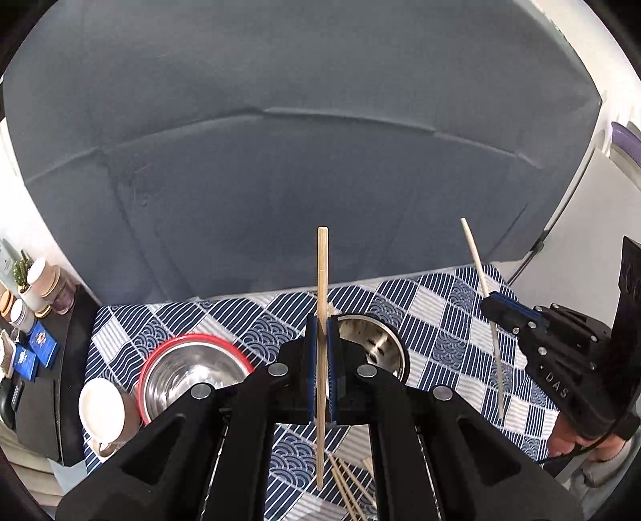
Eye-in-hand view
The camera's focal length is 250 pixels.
<question>Work out how far point (313, 155) is from the camera's viewpoint. In centimeters, please. Number only.</question>
<answer>25.6</answer>
<question>How far from the camera would you say point (435, 338) is in centimeters? Number only.</question>
<answer>41.6</answer>
<question>Now find how far point (225, 328) is from point (435, 338). In centimeters, please. Number only.</question>
<answer>38.2</answer>
<question>Which is closer: point (225, 328), point (321, 213)?</question>
<answer>point (321, 213)</answer>
<question>Not the pixel distance, the real one: how far is point (313, 155) from point (321, 213) in centimeters? Number only.</question>
<answer>8.7</answer>
<question>What's the z-distance of point (221, 282) from the camera in centimeters? Number only.</question>
<answer>39.0</answer>
<question>In the actual world, point (349, 242) is how far from point (221, 282) in centimeters? Number only.</question>
<answer>22.1</answer>
<question>Say the depth of point (148, 329). In centimeters, please. Number only.</question>
<answer>35.3</answer>
